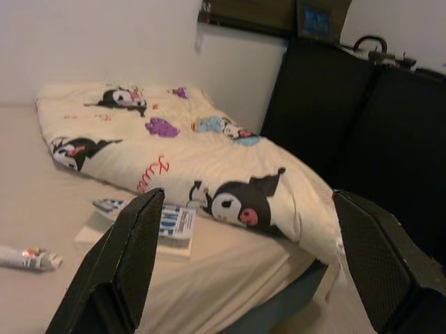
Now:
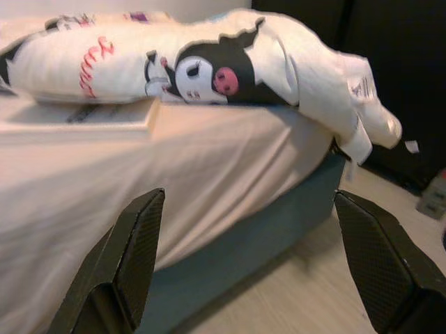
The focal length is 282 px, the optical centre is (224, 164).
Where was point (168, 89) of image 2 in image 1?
[204, 208]
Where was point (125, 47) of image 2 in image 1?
[179, 170]
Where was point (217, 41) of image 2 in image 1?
[247, 182]
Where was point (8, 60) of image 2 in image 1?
[86, 157]
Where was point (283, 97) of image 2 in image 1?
[288, 237]
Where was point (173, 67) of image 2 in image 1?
[212, 196]
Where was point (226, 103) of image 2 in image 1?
[245, 227]
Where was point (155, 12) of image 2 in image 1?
[193, 89]
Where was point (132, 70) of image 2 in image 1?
[180, 189]
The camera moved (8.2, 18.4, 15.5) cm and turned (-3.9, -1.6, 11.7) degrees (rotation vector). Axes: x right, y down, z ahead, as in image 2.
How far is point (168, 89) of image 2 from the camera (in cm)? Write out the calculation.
Same point in image 1: (204, 208)
Lens distortion: small
Without the rotation = (204, 208) rotated by (3.9, 1.6, -11.7) degrees = (219, 191)
Shift in y = 191 - 89 = 102 px
Pixels from centre = 191 - 164 = 27 px
Depth = (focal length * move down - pixels from centre * move ahead) / shift = (282 * 18.4 - 27 * 15.5) / 102 = (5188.8 - 418.5) / 102 = 4770.3 / 102 = 46.8 cm
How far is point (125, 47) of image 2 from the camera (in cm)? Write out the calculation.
Same point in image 1: (179, 170)
Lens distortion: small
Without the rotation = (179, 170) rotated by (3.9, 1.6, -11.7) degrees = (187, 159)
Shift in y = 159 - 47 = 112 px
Pixels from centre = 159 - 164 = -5 px
Depth = (focal length * move down - pixels from centre * move ahead) / shift = (282 * 18.4 - (-5) * 15.5) / 112 = (5188.8 - (-77.5)) / 112 = 5266.3 / 112 = 47.0 cm
